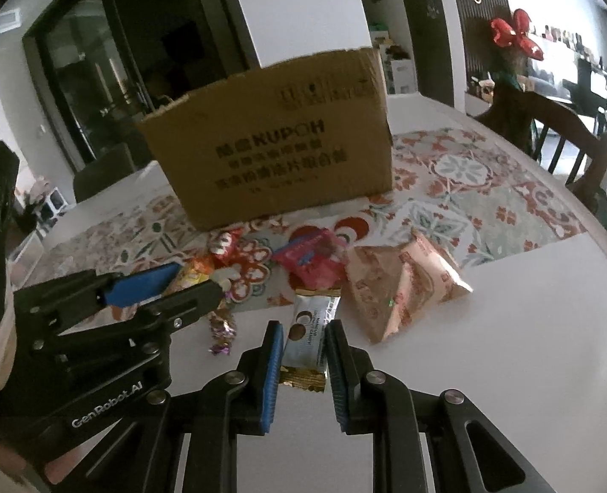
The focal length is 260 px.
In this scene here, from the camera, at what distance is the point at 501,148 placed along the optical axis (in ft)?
0.967

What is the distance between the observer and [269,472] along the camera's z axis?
108 mm

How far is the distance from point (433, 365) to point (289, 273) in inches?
5.30

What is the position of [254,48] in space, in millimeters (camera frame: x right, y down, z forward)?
(-247, -1014, 1039)

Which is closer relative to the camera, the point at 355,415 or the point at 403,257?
the point at 355,415

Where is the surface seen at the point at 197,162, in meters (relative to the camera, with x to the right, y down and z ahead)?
(-0.103, -0.083, 0.234)

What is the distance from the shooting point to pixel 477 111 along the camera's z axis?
169.0 centimetres

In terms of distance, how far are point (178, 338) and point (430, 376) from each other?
19.4 centimetres

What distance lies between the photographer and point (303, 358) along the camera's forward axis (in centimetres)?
10.5

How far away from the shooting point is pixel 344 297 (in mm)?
186

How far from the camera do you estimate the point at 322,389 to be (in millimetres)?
102

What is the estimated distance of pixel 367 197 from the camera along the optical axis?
270 mm

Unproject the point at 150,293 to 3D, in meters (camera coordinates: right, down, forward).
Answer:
(-0.097, 0.029, 0.145)

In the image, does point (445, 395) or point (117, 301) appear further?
point (117, 301)

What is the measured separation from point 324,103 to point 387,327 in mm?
180

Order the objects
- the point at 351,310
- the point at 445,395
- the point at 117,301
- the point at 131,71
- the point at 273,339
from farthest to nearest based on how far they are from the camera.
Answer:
the point at 131,71 > the point at 351,310 > the point at 117,301 > the point at 273,339 > the point at 445,395

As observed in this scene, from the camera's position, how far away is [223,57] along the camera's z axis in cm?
118.6

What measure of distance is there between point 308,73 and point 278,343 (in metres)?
0.198

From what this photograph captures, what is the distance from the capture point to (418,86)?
2.736 meters

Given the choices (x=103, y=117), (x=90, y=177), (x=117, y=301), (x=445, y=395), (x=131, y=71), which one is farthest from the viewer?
(x=103, y=117)

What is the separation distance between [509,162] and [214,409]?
40.5 cm

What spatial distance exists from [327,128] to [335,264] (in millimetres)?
121

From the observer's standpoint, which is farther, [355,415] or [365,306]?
[365,306]
